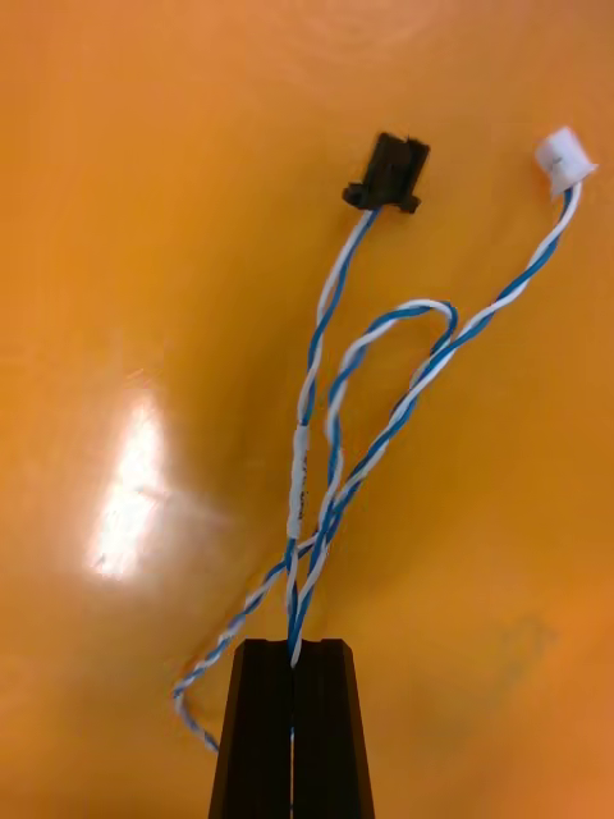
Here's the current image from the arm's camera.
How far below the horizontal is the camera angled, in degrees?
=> 68 deg
